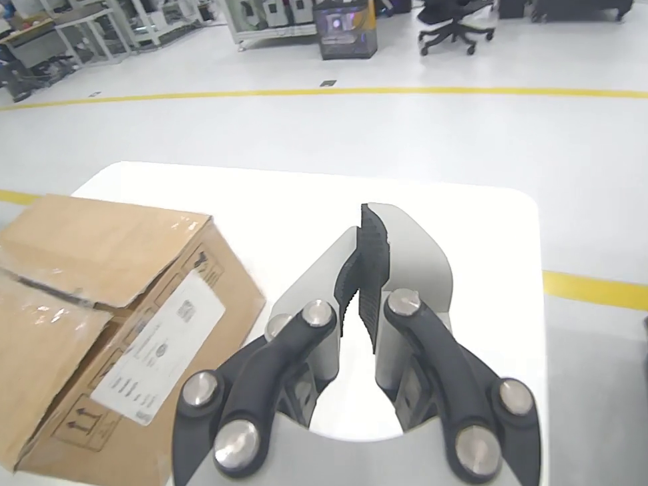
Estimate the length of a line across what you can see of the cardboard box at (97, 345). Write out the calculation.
True size ≈ 26.8 cm
Edge pixels: (75, 480), (121, 204)
Size in pixels = √((121 − 75)² + (480 − 204)²) = 280 px
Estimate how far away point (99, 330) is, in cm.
23.1
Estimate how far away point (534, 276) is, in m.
0.363
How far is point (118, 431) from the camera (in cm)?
24.7
